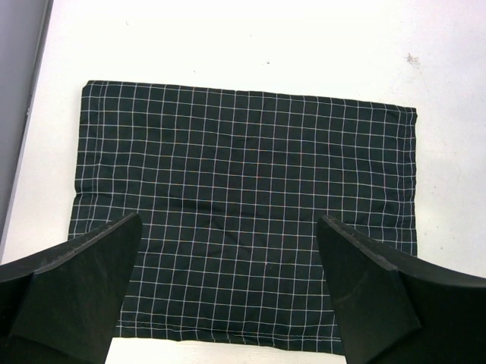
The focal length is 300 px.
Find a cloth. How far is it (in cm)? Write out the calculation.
Pixel: (230, 174)
Edge pixels: (74, 205), (414, 231)
Size in pixels = √((414 - 74)² + (231 - 205)²) = 341 px
Real size ≈ 39.8 cm
Distance = focal length × real size / size in pixels = 300 × 39.8 / 341 = 35.0 cm
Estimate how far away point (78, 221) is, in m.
0.335
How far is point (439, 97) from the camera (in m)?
0.378
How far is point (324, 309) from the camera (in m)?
0.329
